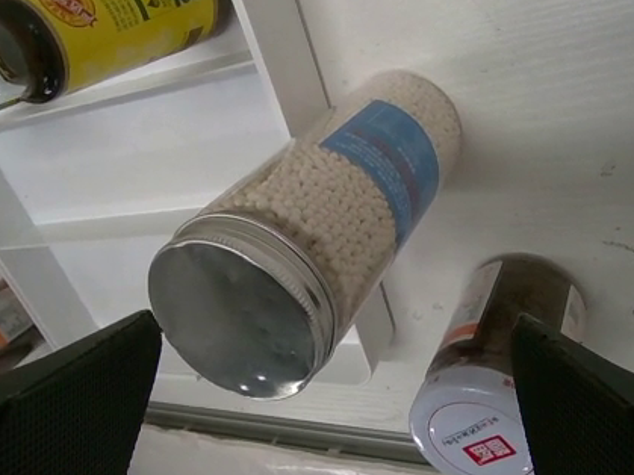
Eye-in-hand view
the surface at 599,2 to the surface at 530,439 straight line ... 17 centimeters
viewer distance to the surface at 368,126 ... 22 centimeters
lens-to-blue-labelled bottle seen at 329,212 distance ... 18 centimeters
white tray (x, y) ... 285,6
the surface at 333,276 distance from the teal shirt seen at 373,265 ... teal shirt not visible
